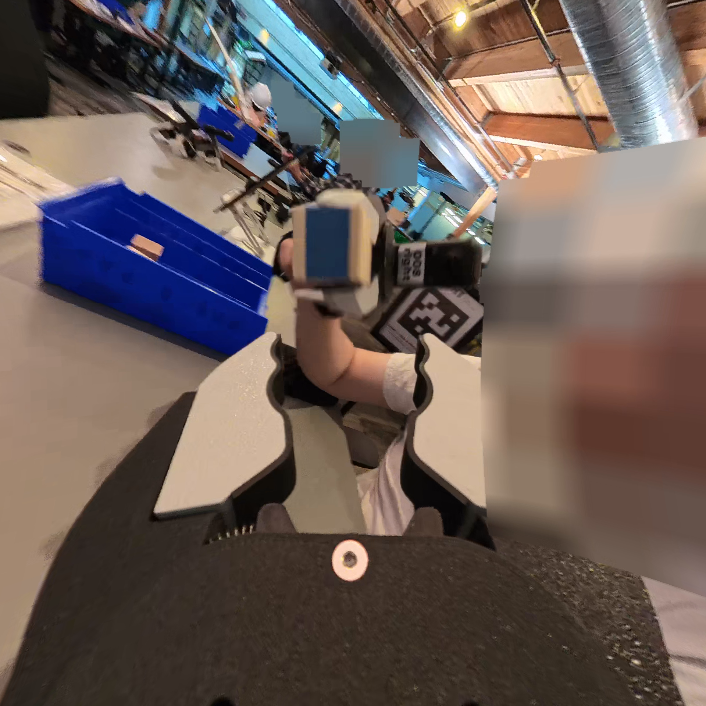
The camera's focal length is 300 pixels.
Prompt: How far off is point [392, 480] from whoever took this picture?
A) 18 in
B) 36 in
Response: A

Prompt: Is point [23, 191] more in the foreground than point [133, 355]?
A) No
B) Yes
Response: A

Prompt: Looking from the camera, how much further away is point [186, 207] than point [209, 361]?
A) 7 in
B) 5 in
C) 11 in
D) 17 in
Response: D

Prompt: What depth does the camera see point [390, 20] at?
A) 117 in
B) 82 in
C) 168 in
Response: C

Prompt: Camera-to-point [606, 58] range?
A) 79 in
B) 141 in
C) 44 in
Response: A

